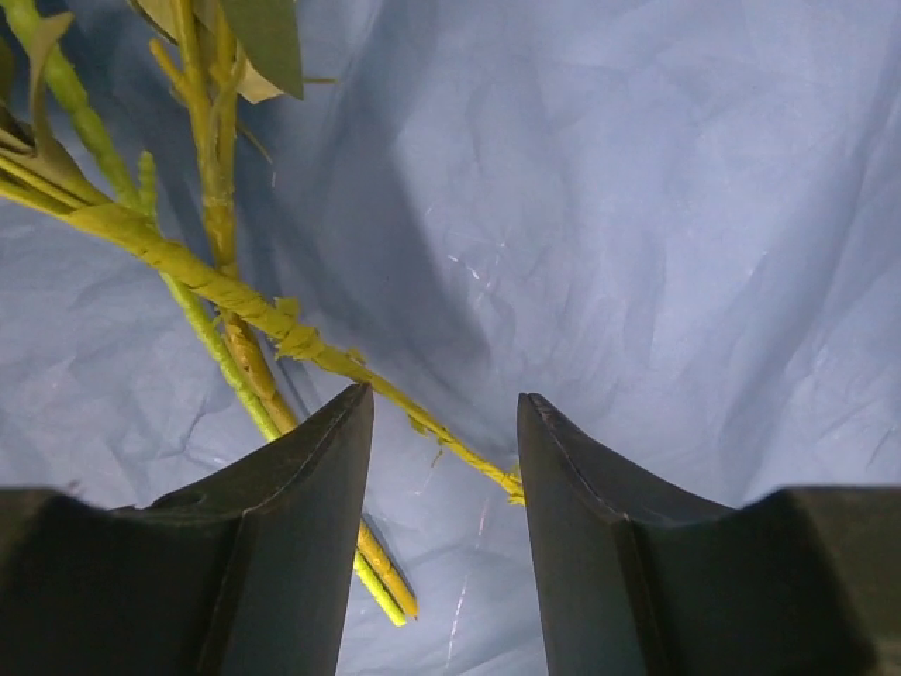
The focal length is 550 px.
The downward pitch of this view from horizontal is 62 deg.
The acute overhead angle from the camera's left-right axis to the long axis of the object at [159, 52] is 64 deg.
